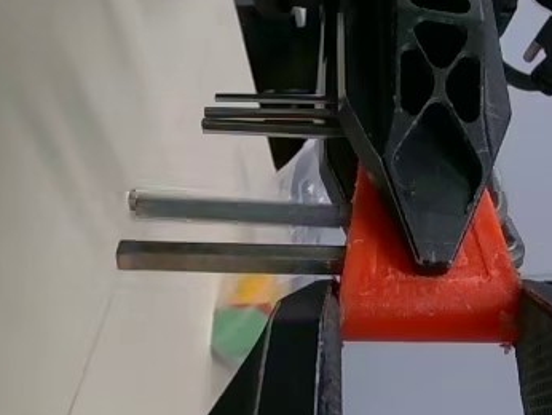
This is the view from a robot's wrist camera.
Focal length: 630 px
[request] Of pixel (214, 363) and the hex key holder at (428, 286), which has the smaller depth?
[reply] hex key holder at (428, 286)
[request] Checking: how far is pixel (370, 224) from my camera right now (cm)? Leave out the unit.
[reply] 9.9
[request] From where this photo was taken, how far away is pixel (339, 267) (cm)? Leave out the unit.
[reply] 10.5
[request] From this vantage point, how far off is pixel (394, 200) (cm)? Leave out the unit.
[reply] 9.6
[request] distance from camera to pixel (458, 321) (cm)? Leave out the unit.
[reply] 8.9
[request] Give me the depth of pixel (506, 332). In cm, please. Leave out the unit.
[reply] 8.8
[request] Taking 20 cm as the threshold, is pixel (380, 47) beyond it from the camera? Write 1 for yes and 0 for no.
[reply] 0
